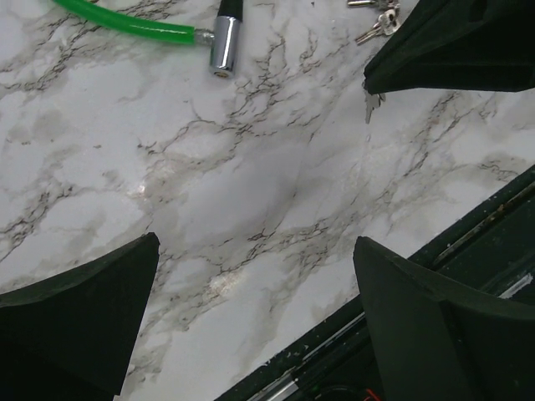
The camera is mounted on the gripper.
Seen from the camera, is the motion right or left when the hand shifts sideways from where the key at [387, 25] is to where the short silver ferrule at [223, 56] is?
Answer: Left.
If a vertical line swept across the image from right to left, which would it hit last: the key at [387, 25] or the short silver ferrule?
Answer: The short silver ferrule.
